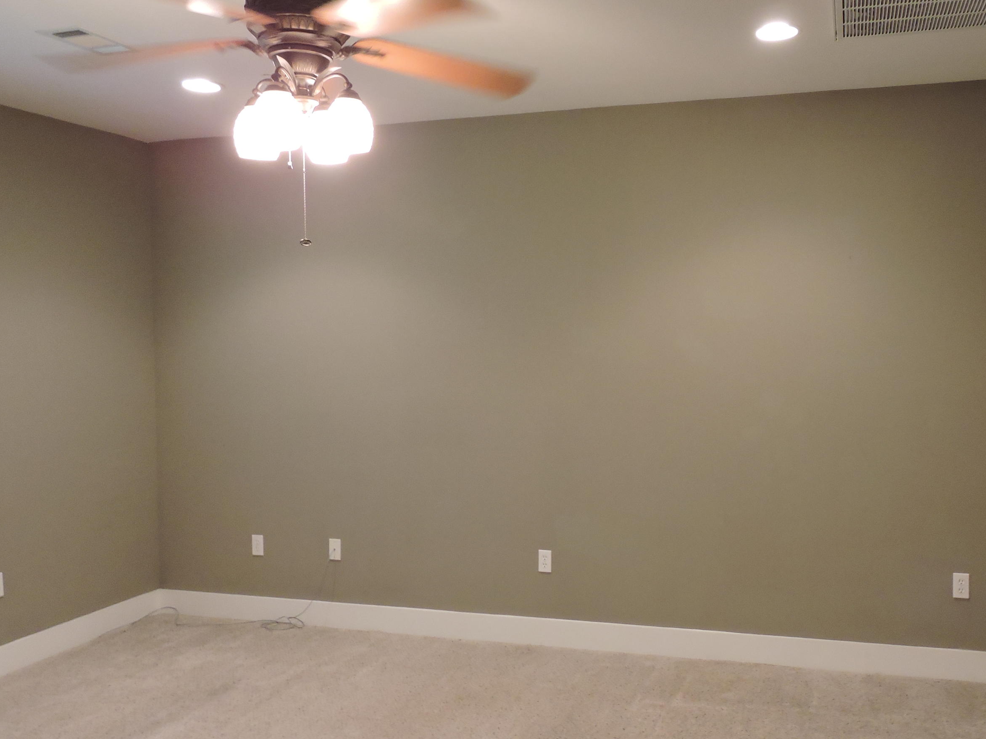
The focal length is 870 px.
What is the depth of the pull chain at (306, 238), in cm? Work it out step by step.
Edge pixels: (305, 153), (305, 246)
True span ≈ 24.9 cm
Span in pixels = 246 - 153 = 93 px
Depth = focal length × true span / span in pixels = 870 × 24.9 / 93 = 232.9 cm
